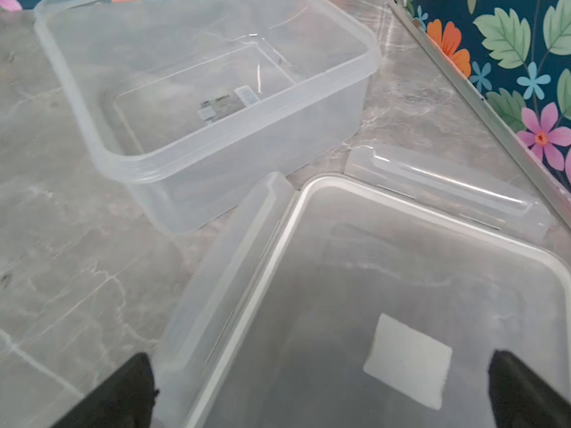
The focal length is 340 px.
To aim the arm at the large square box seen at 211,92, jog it 8.8 centimeters left and 2.0 centimeters up.
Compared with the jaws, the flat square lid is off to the right.
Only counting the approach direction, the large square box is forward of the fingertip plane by 22.6 centimeters.
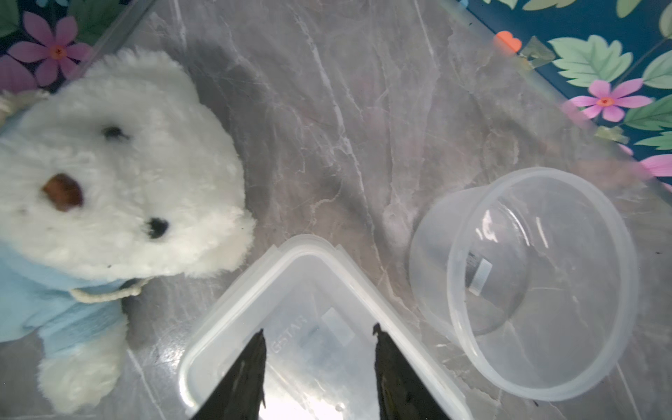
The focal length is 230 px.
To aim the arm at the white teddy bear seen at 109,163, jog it 10.6 centimeters left and 5.6 centimeters up.
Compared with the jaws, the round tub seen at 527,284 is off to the right.
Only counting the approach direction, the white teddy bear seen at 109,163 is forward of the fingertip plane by 5.0 centimeters.
